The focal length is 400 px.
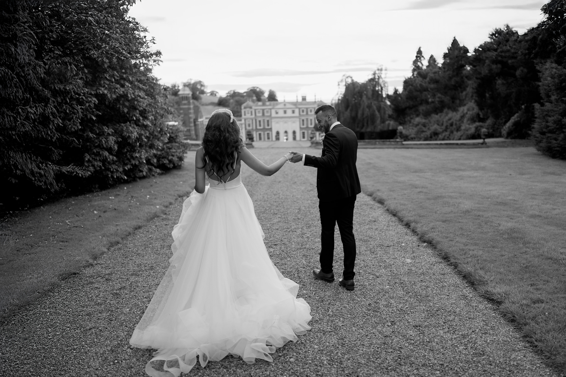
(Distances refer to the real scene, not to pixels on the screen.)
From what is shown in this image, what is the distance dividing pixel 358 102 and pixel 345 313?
1424 inches

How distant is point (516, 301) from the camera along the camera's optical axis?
4129 millimetres

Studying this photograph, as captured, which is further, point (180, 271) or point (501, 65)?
point (501, 65)

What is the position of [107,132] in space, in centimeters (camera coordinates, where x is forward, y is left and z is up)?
(1167, 514, 164)

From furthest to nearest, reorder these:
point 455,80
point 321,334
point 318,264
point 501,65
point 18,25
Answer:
point 455,80, point 501,65, point 18,25, point 318,264, point 321,334

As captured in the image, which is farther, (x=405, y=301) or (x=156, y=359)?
(x=405, y=301)

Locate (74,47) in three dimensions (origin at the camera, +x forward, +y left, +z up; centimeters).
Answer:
(966, 504, 342)

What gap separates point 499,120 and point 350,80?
44.4 ft

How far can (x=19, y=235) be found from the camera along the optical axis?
23.7ft

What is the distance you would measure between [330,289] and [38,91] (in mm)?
7426

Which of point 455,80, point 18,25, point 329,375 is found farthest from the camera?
point 455,80

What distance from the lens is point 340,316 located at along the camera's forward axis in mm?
4074

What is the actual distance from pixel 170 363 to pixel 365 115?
36.8 m

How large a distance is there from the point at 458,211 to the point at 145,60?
11.0m

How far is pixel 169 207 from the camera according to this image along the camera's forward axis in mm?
10156

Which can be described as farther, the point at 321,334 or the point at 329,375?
the point at 321,334

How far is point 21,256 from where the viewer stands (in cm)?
612

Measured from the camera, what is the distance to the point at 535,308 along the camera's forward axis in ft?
13.1

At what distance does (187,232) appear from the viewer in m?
4.07

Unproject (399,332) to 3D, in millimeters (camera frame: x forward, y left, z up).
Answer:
(3709, -1080, -1338)

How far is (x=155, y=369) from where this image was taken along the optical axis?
319 centimetres

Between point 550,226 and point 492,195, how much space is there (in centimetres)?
326

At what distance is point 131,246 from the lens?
6.70 metres
